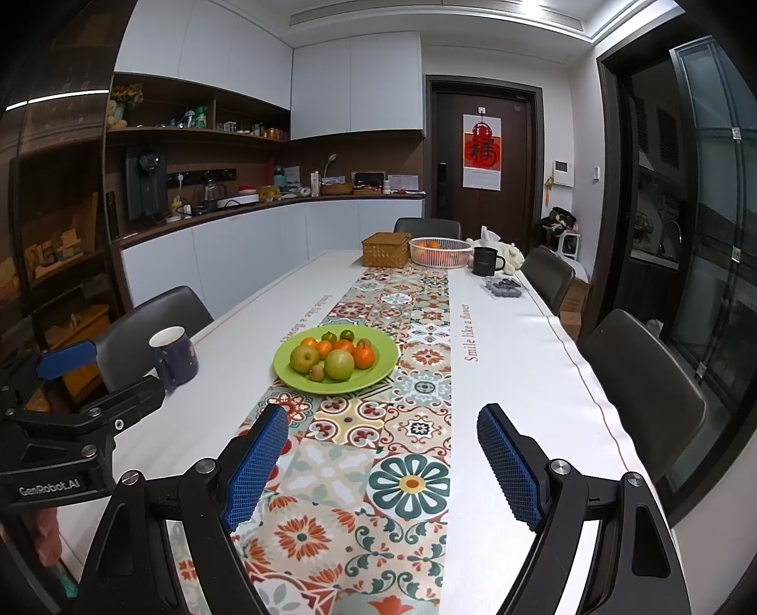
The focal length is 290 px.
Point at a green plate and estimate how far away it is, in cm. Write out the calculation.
Position in the image: (382, 344)
Opposite edges: (275, 372), (396, 345)
Size in the image = sqrt((396 - 275)^2 + (372 - 345)^2) = 124 px
Actual size ≈ 21.9 cm
Distance = focal length * actual size / size in the image = 290 * 21.9 / 124 = 51.2 cm
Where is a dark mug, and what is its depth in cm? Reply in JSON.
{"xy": [174, 357], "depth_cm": 41.5}
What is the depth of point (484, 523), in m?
0.24
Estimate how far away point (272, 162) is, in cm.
215.0
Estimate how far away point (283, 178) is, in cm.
223.1
